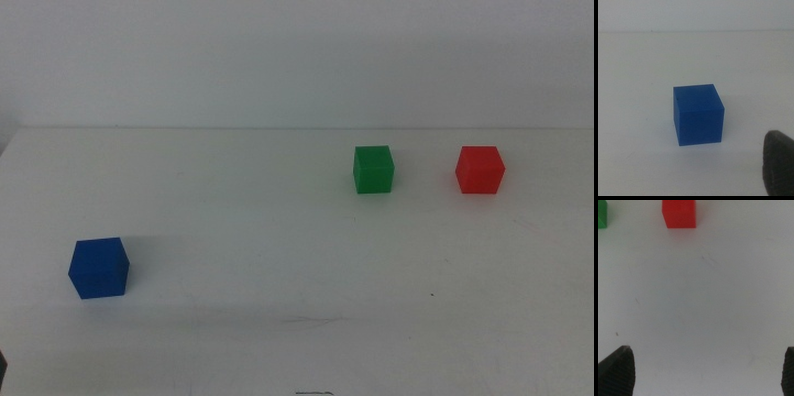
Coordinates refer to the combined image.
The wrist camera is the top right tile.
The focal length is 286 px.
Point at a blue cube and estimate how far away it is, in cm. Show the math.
Pixel: (698, 113)
Opposite edges: (696, 85), (701, 143)
Size in pixels = √((701 - 696)² + (143 - 85)²) = 58 px
Physical size ≈ 6.9 cm
Depth = focal length × physical size / size in pixels = 286 × 6.9 / 58 = 34.0 cm
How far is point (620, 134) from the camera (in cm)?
35.8
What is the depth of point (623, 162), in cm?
31.8
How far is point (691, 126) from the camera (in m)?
0.318
